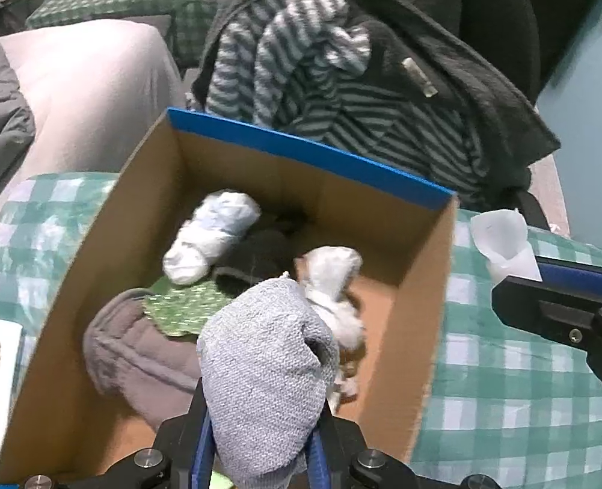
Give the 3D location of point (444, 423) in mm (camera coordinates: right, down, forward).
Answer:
(133, 155, 286)

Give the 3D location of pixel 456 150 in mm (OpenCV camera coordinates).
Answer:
(241, -149, 522)

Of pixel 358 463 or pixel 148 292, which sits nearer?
pixel 358 463

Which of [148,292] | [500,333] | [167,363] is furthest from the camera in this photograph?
[500,333]

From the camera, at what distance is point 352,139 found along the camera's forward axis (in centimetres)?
53.5

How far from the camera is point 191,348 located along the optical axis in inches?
8.55

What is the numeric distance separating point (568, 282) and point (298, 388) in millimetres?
114

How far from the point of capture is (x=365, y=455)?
0.076m

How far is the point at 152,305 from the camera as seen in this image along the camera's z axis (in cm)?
22.1

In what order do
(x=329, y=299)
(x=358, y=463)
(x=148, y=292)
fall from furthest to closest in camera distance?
(x=329, y=299), (x=148, y=292), (x=358, y=463)

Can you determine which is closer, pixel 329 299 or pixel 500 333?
pixel 329 299

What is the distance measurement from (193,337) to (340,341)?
0.111 m

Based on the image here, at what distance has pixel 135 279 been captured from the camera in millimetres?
288

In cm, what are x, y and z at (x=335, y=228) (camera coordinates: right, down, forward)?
(3.2, -1.5, 34.3)

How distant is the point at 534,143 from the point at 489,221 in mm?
443

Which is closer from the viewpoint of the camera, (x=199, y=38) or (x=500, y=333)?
(x=500, y=333)

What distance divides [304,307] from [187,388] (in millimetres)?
157

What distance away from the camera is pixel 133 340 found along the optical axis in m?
0.219

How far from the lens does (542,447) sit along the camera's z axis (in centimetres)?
27.9

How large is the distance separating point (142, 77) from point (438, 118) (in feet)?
2.709

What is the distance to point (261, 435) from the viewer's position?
0.265 feet

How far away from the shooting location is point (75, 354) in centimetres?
22.0

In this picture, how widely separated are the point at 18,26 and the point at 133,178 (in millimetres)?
1880
